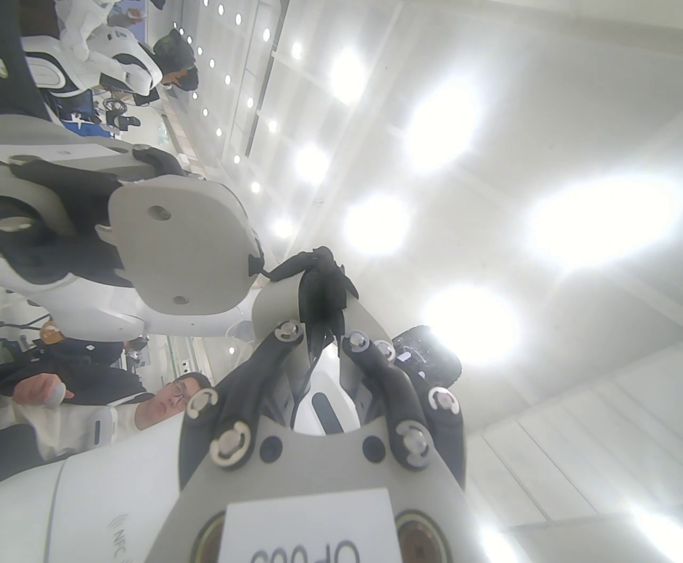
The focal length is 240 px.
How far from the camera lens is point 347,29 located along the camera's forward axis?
4179 mm

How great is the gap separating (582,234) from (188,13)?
8932 millimetres

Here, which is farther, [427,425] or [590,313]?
[590,313]

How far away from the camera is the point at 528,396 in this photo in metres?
4.266

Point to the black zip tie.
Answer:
(320, 266)

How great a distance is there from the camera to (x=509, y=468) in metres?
4.506

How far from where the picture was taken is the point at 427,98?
3980 millimetres

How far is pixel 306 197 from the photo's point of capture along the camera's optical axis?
5.253 meters

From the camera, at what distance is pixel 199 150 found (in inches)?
247.04

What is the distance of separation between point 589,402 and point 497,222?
10.561 ft

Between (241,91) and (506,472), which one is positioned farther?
(241,91)

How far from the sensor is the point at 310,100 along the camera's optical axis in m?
4.689

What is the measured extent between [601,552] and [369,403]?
6191 millimetres

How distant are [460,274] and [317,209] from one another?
317.2 cm

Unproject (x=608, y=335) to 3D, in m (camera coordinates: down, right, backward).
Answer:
(0.845, 4.239, -3.599)

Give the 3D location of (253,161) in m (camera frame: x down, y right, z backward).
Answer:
(-2.801, -1.766, -5.622)

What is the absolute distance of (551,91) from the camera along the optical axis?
3.340 meters

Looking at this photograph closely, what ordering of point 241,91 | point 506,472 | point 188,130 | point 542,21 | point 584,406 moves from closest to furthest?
1. point 542,21
2. point 584,406
3. point 506,472
4. point 241,91
5. point 188,130
